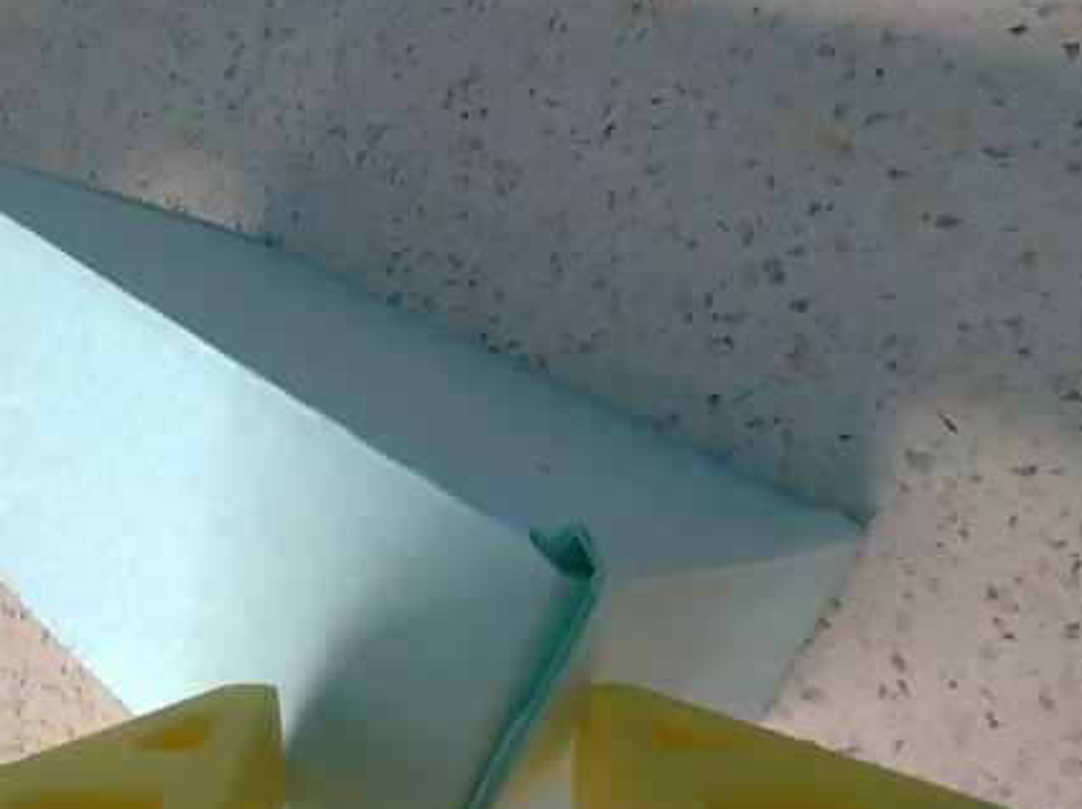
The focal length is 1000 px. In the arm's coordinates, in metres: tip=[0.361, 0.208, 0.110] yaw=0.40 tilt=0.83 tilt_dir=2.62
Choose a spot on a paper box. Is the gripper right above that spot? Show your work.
Paper box: pixel (240, 474)
Going straight down, the gripper lands at: (425, 733)
Offset right in the image: about -0.020 m
Offset up in the image: about 0.025 m
Image right, in the arm's axes = (cos(yaw), sin(yaw)) = (cos(0.40), sin(0.40)) = (0.921, 0.389)
Image up, in the arm's axes = (-sin(yaw), cos(yaw)) = (-0.389, 0.921)
Move = offset right * image right + offset up * image up = -0.020 * (0.921, 0.389) + 0.025 * (-0.389, 0.921) = (-0.028, 0.015) m
New position = tip + move = (0.361, 0.208) + (-0.028, 0.015) = (0.333, 0.223) m
Length of the move = sqrt((-0.028)^2 + 0.015^2) = 0.032 m
Lined up (within 0.02 m)? 0.032 >= 0.02, so no
